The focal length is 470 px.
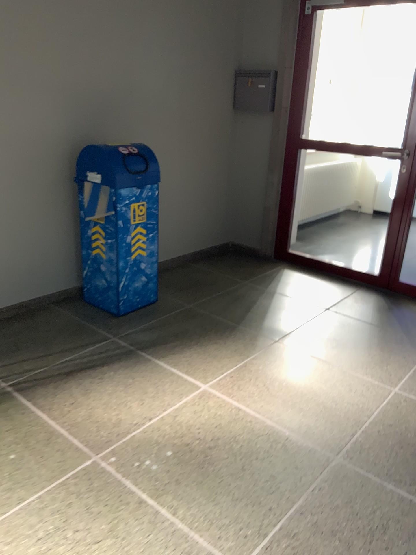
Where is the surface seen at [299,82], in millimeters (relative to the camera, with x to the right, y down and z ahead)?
(750, -1610, 3877)

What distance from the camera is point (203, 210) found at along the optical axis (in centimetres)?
427

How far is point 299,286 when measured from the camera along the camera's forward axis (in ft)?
12.3

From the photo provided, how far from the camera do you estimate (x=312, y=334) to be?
299cm

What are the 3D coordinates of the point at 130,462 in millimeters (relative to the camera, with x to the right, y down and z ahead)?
(-317, 747, 1871)

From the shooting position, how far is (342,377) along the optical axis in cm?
253

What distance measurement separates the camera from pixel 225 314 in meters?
3.19

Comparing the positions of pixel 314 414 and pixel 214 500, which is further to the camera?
pixel 314 414

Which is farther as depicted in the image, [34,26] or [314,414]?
[34,26]

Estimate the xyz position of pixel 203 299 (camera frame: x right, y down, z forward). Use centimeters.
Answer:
(-4, 17, 341)

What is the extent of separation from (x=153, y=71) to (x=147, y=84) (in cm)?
11

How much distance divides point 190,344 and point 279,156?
6.76 ft

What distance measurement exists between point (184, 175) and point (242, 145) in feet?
2.28

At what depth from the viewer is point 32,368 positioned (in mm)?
2443

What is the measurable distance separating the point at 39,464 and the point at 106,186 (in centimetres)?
159

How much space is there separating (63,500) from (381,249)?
3028 mm

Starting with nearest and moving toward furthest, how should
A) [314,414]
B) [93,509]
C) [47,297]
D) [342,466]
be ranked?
[93,509]
[342,466]
[314,414]
[47,297]

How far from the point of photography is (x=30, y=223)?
295cm

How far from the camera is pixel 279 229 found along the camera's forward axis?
425 cm

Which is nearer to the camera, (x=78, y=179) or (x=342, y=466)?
(x=342, y=466)

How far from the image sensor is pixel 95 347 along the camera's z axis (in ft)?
8.85

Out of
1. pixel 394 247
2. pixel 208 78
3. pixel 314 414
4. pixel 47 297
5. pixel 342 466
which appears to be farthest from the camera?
pixel 208 78

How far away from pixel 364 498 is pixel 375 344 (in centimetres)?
130
